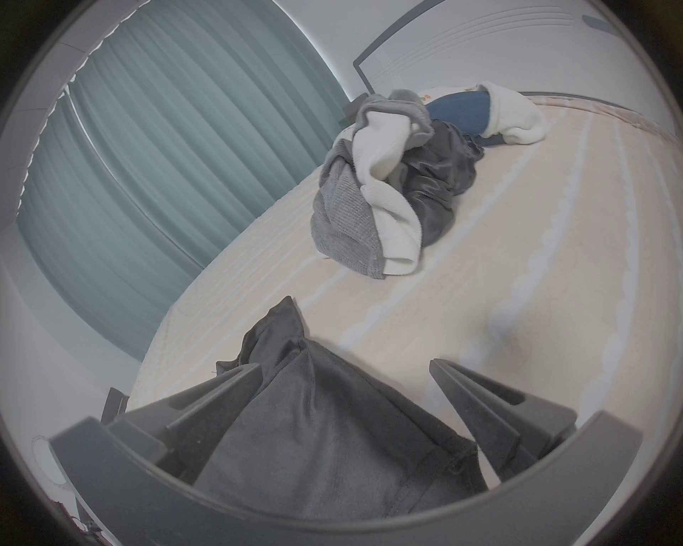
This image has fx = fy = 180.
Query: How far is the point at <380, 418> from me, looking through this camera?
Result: It's about 8.7 centimetres away.
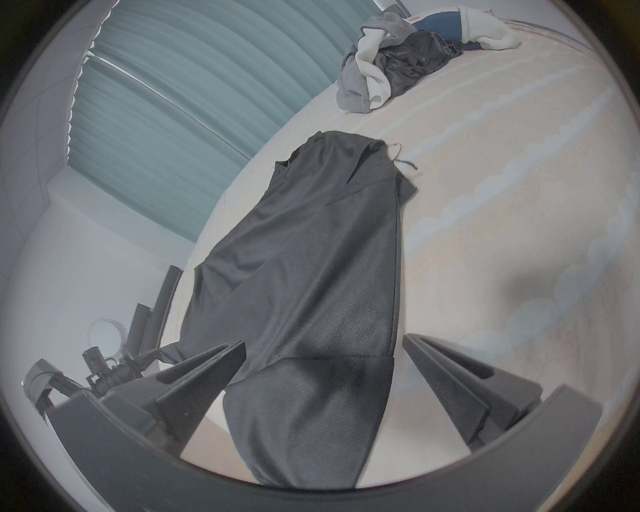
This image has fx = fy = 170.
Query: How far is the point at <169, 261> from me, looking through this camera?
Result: It's about 186.3 centimetres away.
